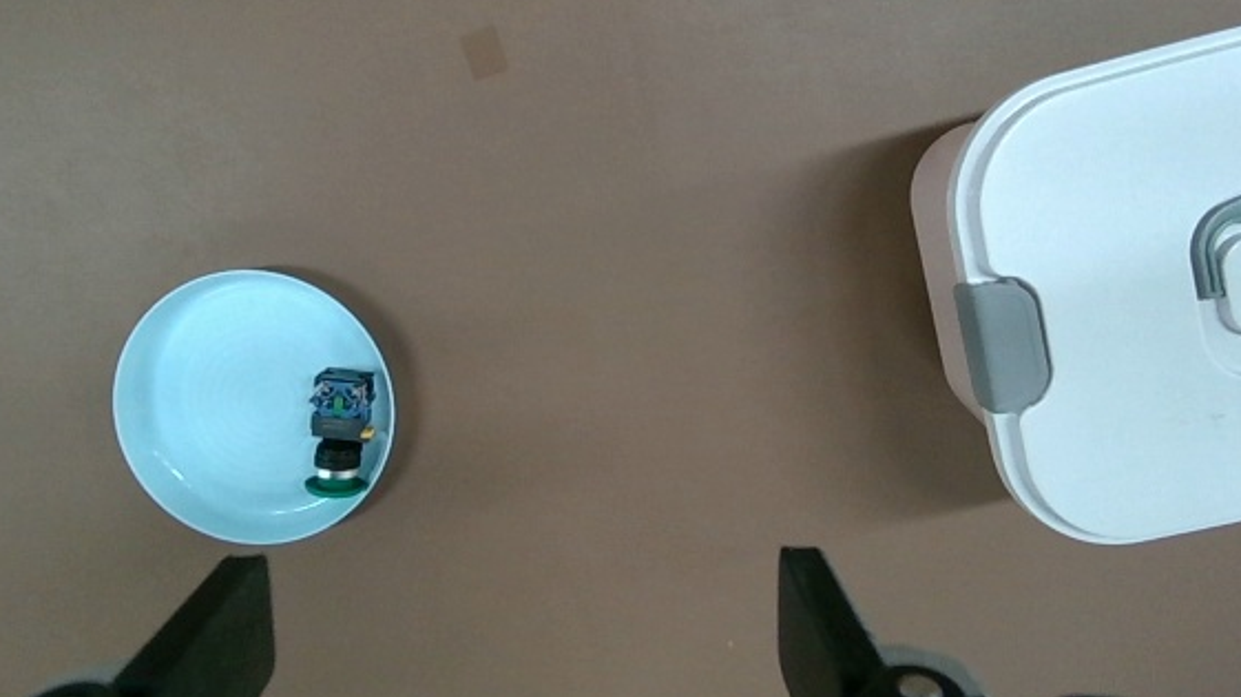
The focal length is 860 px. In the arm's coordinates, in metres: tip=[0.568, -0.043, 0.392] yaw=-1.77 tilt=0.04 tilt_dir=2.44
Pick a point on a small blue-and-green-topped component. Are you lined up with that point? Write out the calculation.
Small blue-and-green-topped component: pixel (339, 423)
Going straight down, the gripper lands at: (581, 261)
Error right in the picture ≈ -0.155 m
Error up in the picture ≈ -0.097 m
Picture right, in the arm's axes = (cos(yaw), sin(yaw)) = (cos(-1.77), sin(-1.77)) = (-0.198, -0.980)
Picture up, in the arm's axes = (-sin(yaw), cos(yaw)) = (0.980, -0.198)
Move = error right × picture right + error up × picture up = -0.155 × (-0.198, -0.980) + (-0.097) × (0.980, -0.198) = (-0.064, 0.171) m
New position = tip + move = (0.568, -0.043) + (-0.064, 0.171) = (0.504, 0.128) m
Length of the move = √((-0.064)² + 0.171²) = 0.183 m
Lined up (within 0.02 m)? 0.183 ≥ 0.02, so no
